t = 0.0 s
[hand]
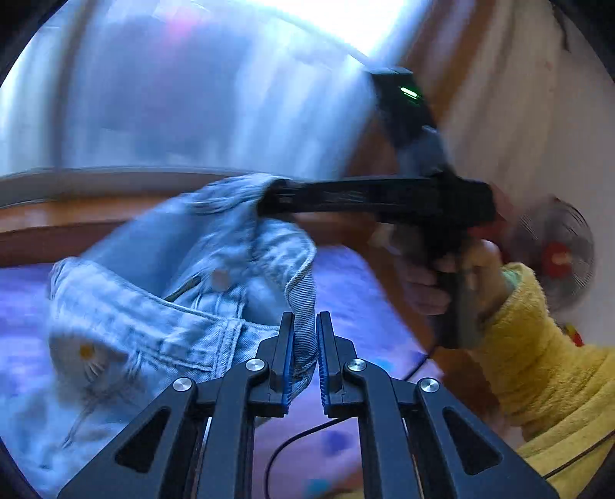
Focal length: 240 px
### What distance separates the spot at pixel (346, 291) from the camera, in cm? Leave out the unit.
53.6

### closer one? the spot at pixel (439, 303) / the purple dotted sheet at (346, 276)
spot at pixel (439, 303)

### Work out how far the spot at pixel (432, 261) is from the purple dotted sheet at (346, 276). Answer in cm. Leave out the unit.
44.6

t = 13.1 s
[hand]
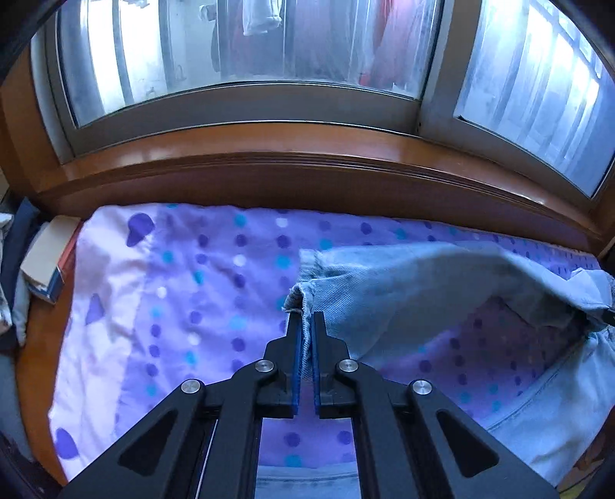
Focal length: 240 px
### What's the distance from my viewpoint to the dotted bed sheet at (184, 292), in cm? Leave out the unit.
20.0

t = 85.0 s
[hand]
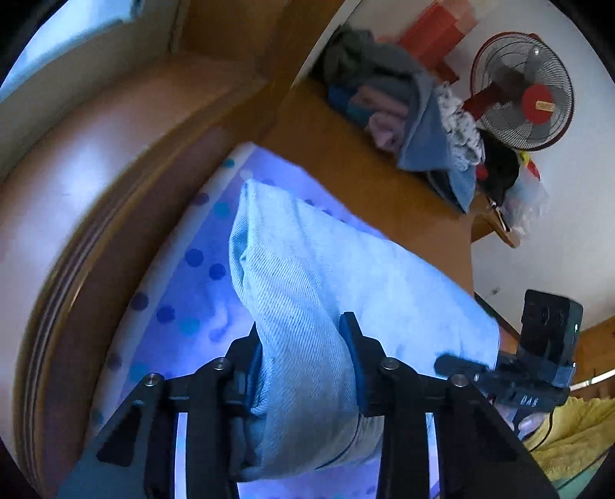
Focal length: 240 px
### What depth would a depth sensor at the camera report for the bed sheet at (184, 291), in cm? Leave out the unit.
14.5

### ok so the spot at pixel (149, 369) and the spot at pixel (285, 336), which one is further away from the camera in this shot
spot at pixel (149, 369)

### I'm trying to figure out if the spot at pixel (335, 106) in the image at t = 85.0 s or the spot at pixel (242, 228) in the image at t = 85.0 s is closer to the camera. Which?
spot at pixel (242, 228) in the image at t = 85.0 s

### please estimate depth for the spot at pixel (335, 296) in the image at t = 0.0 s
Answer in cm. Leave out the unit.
51.0

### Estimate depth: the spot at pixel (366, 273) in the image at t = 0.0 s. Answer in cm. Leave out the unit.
62.2

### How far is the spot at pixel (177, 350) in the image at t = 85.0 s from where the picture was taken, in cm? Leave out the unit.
12.9

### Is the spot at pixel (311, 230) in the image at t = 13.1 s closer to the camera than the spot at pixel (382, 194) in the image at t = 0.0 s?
no

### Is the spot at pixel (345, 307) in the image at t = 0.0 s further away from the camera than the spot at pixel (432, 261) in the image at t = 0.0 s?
yes

